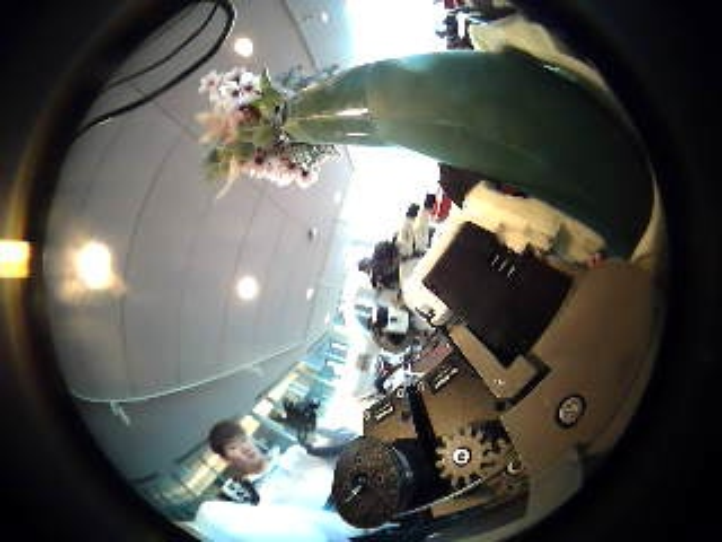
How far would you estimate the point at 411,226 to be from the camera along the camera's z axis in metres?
0.228

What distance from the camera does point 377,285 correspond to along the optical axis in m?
0.252

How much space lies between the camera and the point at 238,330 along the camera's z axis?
1.653m

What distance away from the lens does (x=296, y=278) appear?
8.824 ft

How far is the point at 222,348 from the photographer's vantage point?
1427 millimetres

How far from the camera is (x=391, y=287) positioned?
0.804 feet

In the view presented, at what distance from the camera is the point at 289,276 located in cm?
250.8
